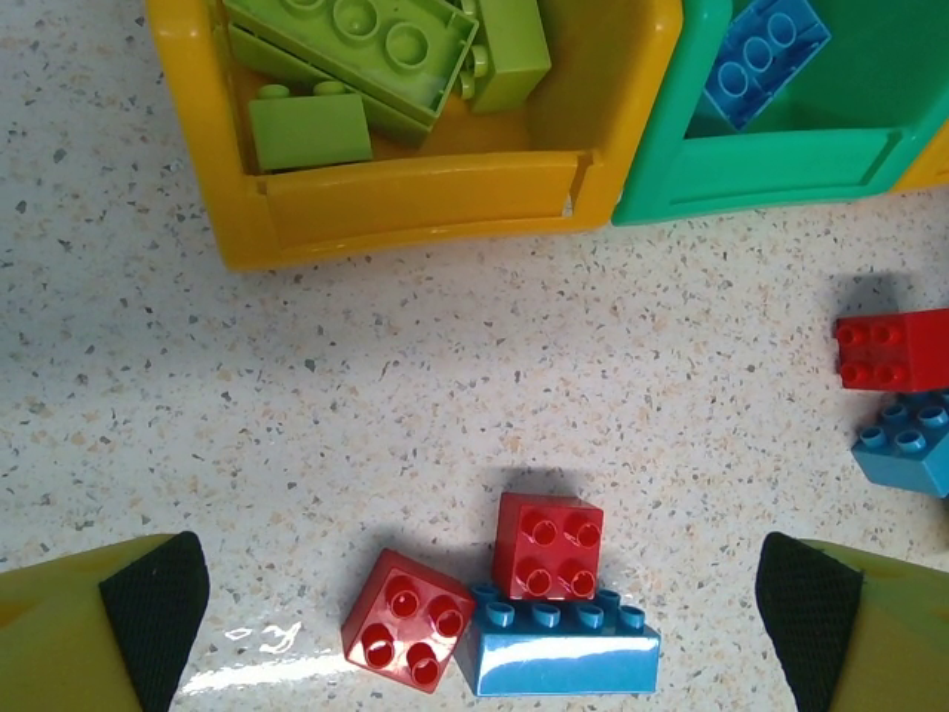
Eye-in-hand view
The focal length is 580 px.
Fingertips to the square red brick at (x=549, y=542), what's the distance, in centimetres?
10.3 centimetres.
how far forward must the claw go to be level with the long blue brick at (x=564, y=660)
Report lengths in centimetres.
5.1 centimetres.
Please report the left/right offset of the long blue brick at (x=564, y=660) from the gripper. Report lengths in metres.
0.026 metres right.
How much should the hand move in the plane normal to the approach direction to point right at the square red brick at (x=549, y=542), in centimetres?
2.2 centimetres right / 6.8 centimetres down.
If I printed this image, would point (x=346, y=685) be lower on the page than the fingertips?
Yes.
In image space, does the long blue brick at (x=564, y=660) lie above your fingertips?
No.
